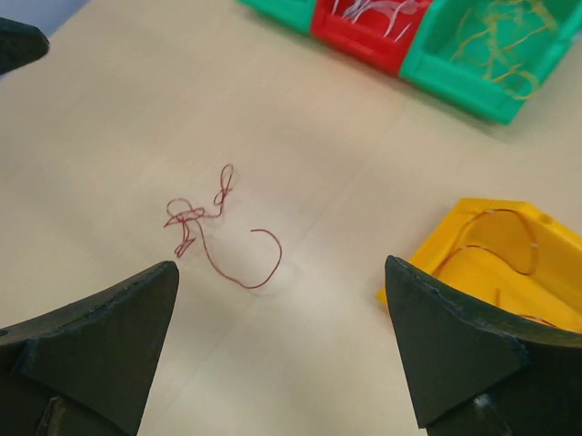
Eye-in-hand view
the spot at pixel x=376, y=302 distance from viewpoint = 32 cm
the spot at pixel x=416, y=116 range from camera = 38 cm
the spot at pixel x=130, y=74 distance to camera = 48 cm
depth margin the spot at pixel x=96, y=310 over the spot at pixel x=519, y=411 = 3 cm
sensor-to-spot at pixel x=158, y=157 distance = 42 cm
